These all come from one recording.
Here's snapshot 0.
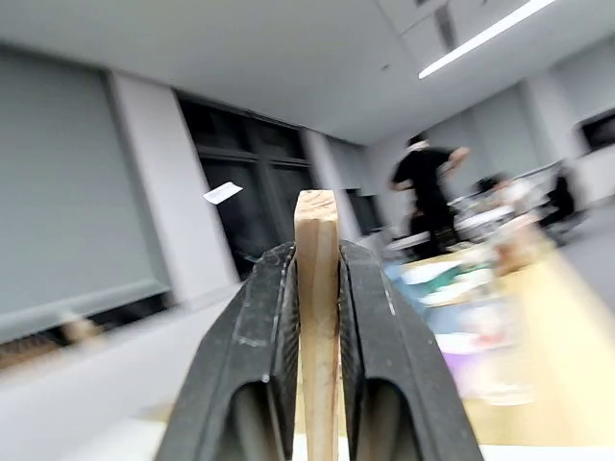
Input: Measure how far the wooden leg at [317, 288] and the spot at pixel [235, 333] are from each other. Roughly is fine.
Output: approx 4 cm
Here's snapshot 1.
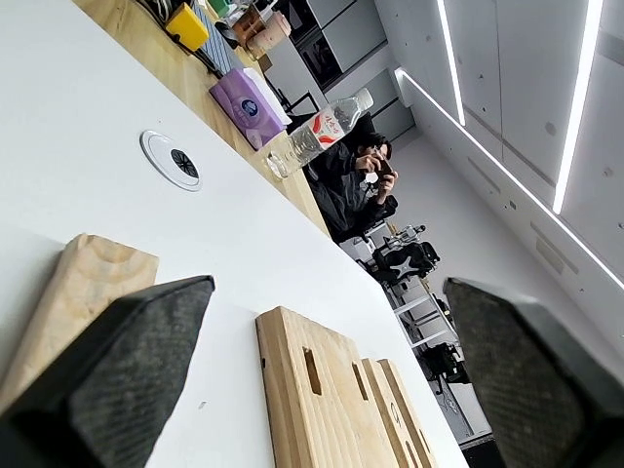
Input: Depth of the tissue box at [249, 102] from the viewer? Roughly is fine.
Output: 53 cm, roughly.
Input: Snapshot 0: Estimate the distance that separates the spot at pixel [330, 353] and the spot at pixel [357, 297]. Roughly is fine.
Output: Around 4 cm, point to point.
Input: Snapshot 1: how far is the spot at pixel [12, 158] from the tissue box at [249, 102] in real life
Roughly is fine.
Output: About 45 cm.
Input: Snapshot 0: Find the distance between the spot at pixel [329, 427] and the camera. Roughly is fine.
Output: Its depth is about 11 cm.
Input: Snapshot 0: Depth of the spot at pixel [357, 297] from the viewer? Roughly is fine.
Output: 7 cm.
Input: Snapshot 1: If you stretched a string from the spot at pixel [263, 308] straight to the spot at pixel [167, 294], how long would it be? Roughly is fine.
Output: Around 21 cm.
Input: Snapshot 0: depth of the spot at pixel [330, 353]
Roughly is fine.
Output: It's about 10 cm away.
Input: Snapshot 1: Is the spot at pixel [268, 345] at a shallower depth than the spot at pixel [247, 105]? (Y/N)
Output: Y.
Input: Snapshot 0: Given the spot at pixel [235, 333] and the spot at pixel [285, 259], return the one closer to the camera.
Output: The closer one is the spot at pixel [235, 333].
